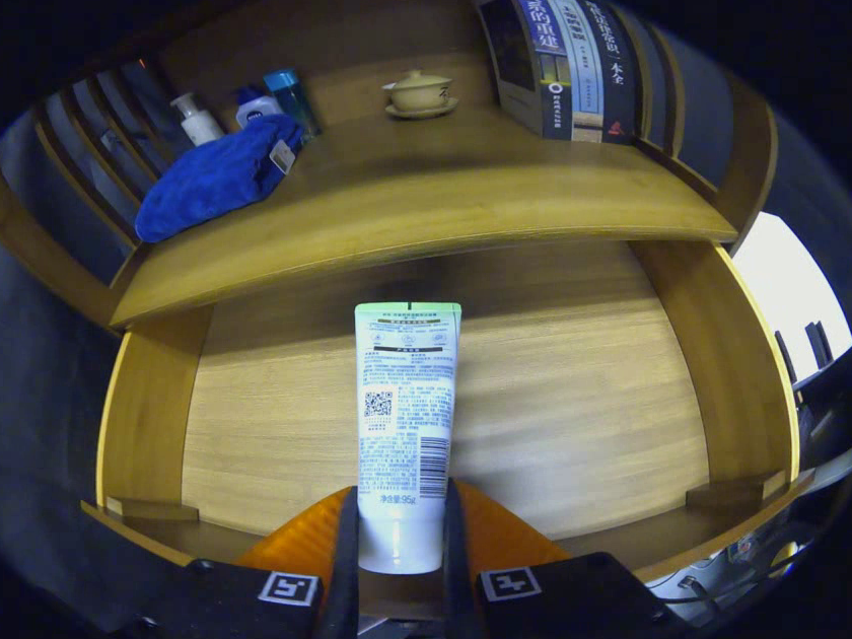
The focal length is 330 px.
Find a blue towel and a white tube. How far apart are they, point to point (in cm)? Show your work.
Blue towel: pixel (223, 176), depth ≈ 21.2 cm
White tube: pixel (408, 332), depth ≈ 12.5 cm
Offset across the image ≈ 22.8 cm
Depth offset = 21.2 - 12.5 = 8.7 cm
Distance = √(offset across the image² + depth offset²) = √(22.8² + 8.7²) = 24.4 cm
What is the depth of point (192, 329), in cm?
31.0
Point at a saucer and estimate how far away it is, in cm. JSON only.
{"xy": [413, 114], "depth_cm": 28.4}
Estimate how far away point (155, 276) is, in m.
0.236
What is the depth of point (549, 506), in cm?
20.1
